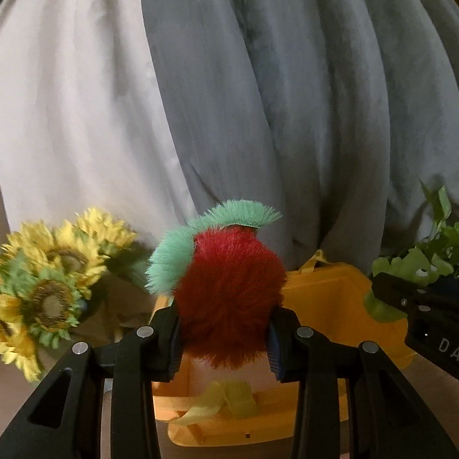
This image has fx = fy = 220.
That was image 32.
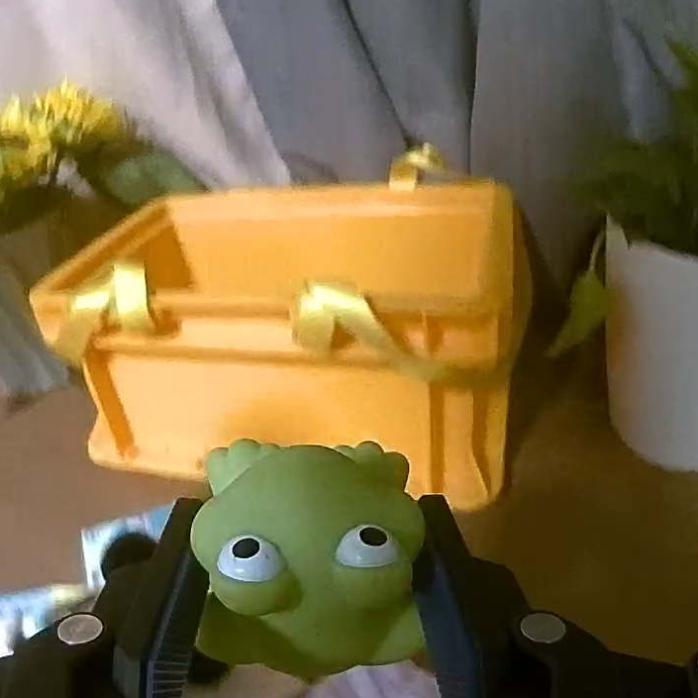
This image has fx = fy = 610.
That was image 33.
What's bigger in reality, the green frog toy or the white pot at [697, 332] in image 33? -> the white pot
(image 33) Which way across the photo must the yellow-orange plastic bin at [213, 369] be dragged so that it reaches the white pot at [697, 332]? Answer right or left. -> right
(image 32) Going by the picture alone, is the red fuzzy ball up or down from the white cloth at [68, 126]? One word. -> down
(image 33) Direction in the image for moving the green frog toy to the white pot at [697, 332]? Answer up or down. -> up
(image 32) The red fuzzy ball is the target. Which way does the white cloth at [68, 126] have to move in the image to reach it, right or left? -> right
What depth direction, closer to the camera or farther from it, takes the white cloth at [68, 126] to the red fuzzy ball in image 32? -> closer
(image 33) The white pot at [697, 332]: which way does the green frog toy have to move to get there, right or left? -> right
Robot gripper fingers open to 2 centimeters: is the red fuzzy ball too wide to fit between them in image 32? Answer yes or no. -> yes
